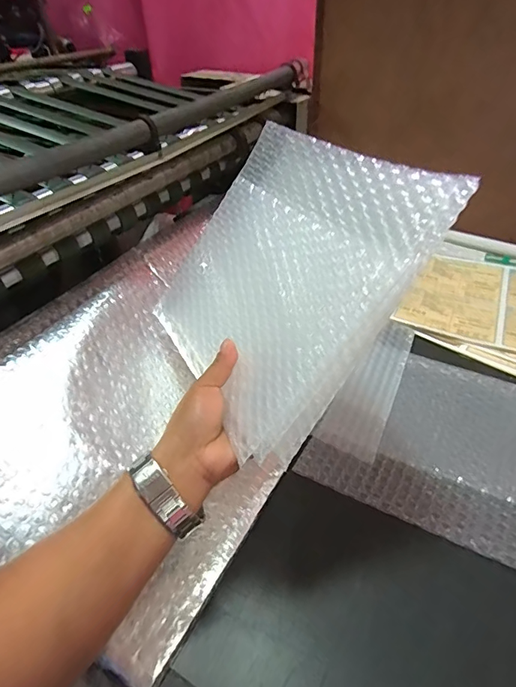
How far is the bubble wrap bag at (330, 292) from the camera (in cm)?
39.3
